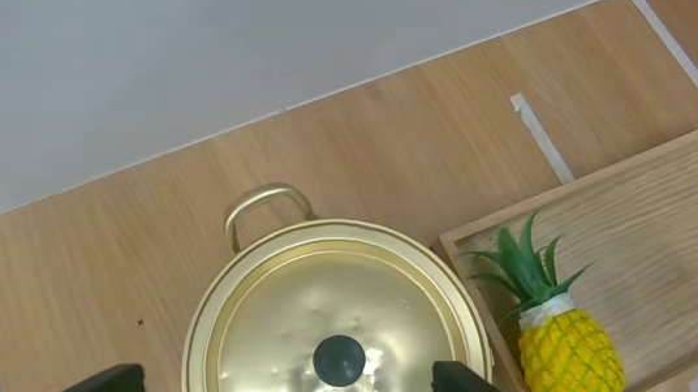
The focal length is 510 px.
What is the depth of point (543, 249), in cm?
38.0
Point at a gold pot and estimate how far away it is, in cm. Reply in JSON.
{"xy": [321, 331], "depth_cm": 28.7}
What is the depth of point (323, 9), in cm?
31.7
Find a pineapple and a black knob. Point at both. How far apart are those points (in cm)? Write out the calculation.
Pineapple: at (572, 366), depth ~ 29.9 cm
Black knob: at (340, 354), depth ~ 25.7 cm
Offset across the image ~ 13.8 cm
Depth offset = 29.9 - 25.7 = 4.2 cm
Total distance = sqrt(offset across the image**2 + depth offset**2) = sqrt(13.8**2 + 4.2**2) = 14.4 cm
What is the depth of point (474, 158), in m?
0.409
